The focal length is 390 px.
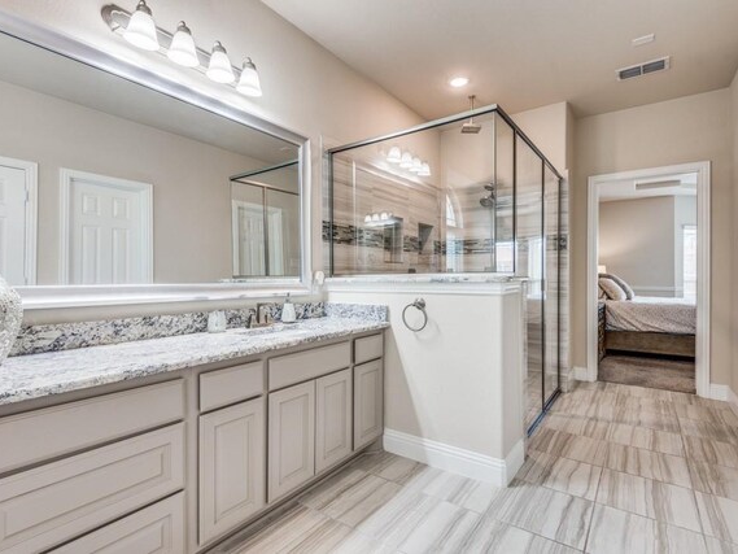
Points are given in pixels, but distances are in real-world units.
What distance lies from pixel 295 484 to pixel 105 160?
162 cm

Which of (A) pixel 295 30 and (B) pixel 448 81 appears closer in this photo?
(A) pixel 295 30

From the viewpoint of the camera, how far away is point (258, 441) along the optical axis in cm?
163

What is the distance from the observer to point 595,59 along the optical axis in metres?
2.80

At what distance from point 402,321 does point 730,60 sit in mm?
3131

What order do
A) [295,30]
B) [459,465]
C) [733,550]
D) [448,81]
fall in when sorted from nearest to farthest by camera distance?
[733,550]
[459,465]
[295,30]
[448,81]

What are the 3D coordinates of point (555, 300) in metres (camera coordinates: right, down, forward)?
(1.63, 0.20, 3.31)

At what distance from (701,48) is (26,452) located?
163 inches

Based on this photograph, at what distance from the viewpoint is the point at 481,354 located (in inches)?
79.4

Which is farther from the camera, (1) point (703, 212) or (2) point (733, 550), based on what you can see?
(1) point (703, 212)

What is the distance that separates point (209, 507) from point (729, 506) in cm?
227

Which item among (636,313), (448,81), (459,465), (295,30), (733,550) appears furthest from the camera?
(636,313)

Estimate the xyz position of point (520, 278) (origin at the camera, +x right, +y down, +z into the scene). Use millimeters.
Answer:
(892, 7, 2246)

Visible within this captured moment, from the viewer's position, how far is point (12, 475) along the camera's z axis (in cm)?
104

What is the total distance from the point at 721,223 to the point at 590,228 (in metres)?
0.99

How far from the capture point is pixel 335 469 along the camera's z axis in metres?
2.09

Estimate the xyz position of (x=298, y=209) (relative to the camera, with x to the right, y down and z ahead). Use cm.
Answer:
(-44, -43, 250)

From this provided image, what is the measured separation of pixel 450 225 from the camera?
11.1ft

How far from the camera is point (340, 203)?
2792 millimetres

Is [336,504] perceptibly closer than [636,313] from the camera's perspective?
Yes

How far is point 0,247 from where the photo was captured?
4.65 feet

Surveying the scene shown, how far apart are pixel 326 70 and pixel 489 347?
216 cm

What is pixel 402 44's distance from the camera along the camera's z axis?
2.70m
